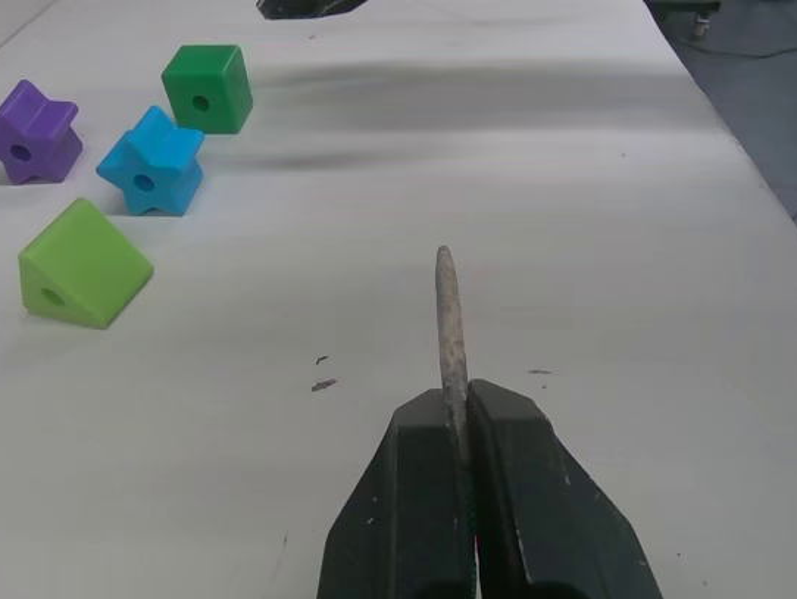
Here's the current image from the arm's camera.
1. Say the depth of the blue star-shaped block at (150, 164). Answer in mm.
roughly 209 millimetres
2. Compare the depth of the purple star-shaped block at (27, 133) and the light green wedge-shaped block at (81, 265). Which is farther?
the purple star-shaped block
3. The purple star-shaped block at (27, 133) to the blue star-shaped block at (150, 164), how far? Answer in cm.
roughly 6.6 centimetres
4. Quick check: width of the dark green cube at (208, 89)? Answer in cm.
roughly 3.8 centimetres
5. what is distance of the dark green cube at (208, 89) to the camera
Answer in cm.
roughly 25.1 centimetres
